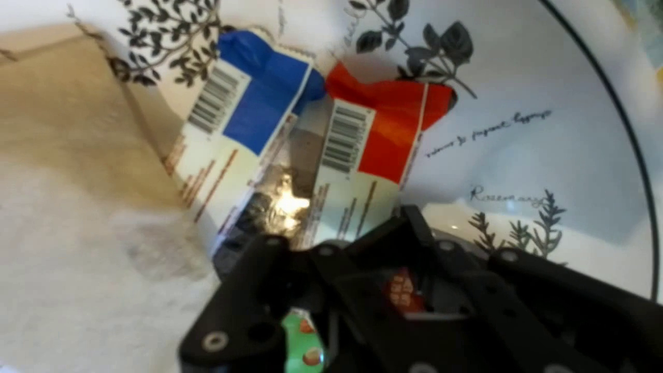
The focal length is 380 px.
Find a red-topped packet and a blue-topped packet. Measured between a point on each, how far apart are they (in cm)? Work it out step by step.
Red-topped packet: at (385, 110), depth ≈ 15.0 cm
Blue-topped packet: at (263, 83), depth ≈ 14.9 cm
Difference across the image ≈ 4.9 cm
Depth difference = 15.0 - 14.9 = 0.1 cm
Straight-line distance = sqrt(difference across the image^2 + depth difference^2) = sqrt(4.9^2 + 0.1^2) = 4.9 cm
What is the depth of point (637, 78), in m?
0.106
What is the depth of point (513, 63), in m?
0.126
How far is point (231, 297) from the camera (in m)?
0.100
